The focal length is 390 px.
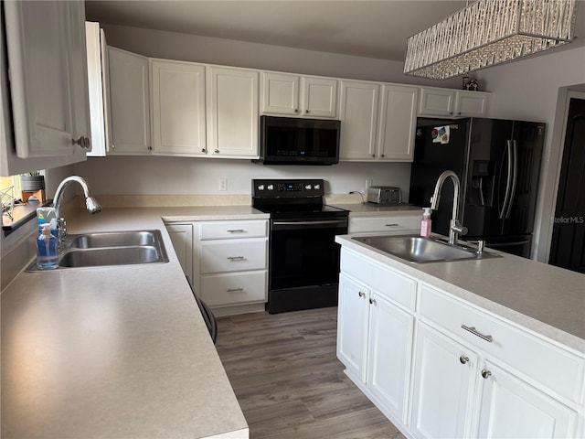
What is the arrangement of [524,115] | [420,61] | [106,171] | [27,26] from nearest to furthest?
[27,26]
[420,61]
[106,171]
[524,115]

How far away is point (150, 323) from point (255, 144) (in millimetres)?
2537

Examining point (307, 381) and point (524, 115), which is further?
point (524, 115)

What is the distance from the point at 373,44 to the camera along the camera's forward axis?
3568 millimetres

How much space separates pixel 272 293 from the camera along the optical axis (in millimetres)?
3369

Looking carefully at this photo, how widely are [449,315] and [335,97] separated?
2.56m

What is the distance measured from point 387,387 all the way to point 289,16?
8.49ft

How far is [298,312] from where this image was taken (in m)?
3.45

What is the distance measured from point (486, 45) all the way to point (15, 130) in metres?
1.73

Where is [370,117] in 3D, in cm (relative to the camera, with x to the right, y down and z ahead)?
(75, -98, 377)

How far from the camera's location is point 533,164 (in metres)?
3.62

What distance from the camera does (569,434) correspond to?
1123 mm

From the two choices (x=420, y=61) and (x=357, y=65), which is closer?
(x=420, y=61)

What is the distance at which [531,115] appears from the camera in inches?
153

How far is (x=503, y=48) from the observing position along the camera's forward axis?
5.93 ft

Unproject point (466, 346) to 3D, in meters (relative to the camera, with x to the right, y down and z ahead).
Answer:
(0.66, 0.48, 1.48)

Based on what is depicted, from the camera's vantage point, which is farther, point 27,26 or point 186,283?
point 186,283

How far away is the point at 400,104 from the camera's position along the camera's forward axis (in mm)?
3846

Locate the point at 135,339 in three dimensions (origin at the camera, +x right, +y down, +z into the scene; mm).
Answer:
(-394, 302, 984)

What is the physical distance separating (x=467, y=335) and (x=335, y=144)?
8.00 feet

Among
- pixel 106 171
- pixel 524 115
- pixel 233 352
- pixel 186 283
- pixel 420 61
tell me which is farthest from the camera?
pixel 524 115

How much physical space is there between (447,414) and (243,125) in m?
2.60

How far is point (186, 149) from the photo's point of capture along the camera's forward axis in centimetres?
325
